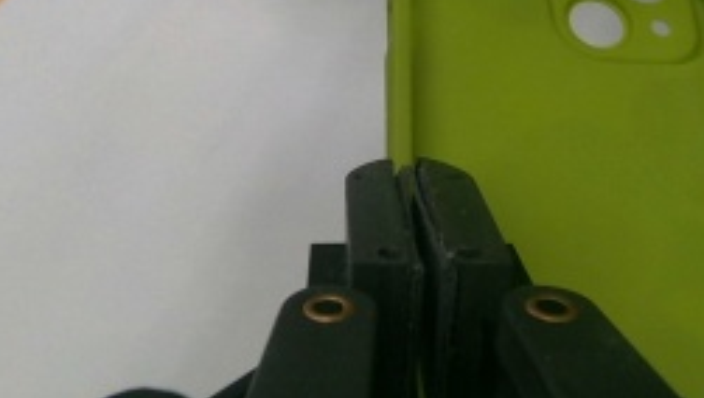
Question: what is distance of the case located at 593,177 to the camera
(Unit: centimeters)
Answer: About 10.3 cm

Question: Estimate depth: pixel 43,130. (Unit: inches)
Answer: About 12.2 in

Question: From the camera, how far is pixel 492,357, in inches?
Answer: About 3.0 in

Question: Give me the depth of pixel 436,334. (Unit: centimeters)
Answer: About 7.8 cm

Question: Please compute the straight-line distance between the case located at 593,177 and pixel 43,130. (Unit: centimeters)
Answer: About 29.0 cm

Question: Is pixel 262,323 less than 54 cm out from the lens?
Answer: Yes

